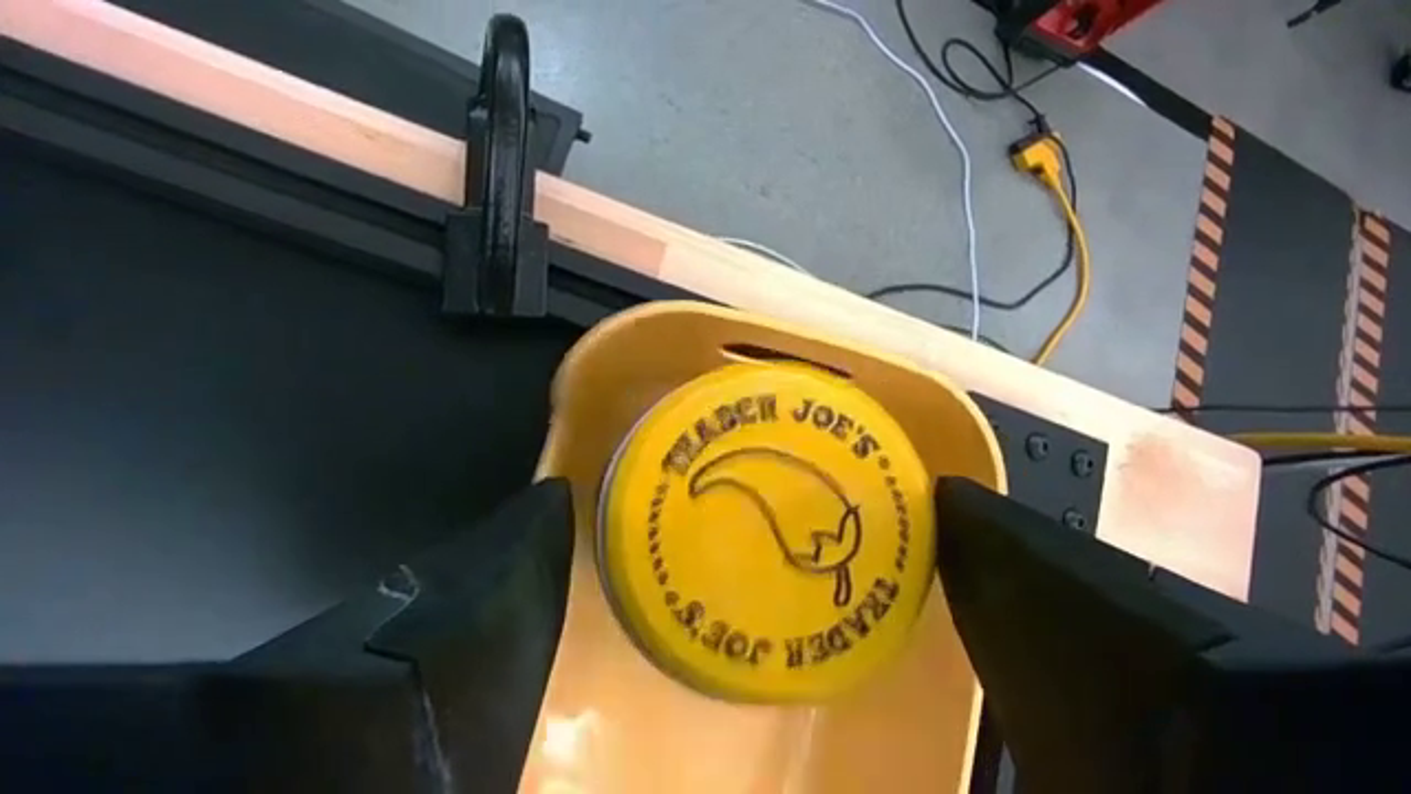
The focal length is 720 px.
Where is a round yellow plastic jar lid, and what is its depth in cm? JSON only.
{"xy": [768, 541], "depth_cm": 10.1}
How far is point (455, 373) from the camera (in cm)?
19.6
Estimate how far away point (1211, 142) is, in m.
1.564
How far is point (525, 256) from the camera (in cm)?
18.1
